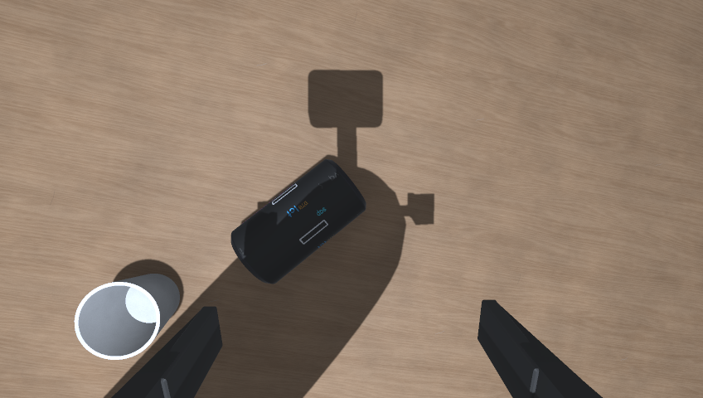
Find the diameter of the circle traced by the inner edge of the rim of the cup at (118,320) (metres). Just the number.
0.061
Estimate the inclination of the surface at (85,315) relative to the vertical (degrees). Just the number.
7
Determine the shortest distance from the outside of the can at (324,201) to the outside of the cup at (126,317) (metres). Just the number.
0.078
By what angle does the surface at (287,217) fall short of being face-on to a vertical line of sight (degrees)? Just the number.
19
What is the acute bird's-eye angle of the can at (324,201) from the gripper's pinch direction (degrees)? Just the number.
37
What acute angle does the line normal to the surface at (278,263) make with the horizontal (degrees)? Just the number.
59
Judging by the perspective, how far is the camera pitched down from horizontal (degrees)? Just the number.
82
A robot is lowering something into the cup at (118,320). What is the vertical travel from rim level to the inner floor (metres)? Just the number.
0.051
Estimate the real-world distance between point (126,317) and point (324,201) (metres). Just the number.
0.234
